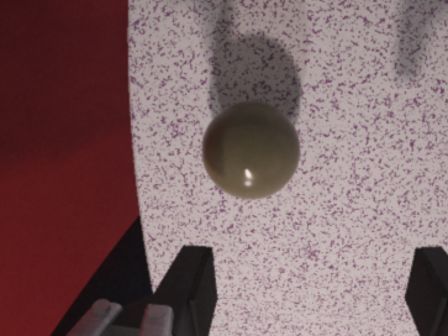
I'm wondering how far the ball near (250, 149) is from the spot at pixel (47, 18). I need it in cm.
About 52.5 centimeters.
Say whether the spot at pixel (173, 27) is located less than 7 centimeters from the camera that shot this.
no
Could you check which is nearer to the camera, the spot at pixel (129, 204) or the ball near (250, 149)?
The closer one is the ball near (250, 149).
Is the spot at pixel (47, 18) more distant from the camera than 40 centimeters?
yes
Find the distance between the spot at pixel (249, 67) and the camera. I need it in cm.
I'd estimate 16.6 centimeters.
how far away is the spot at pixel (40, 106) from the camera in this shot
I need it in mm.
Depth: 518 millimeters.
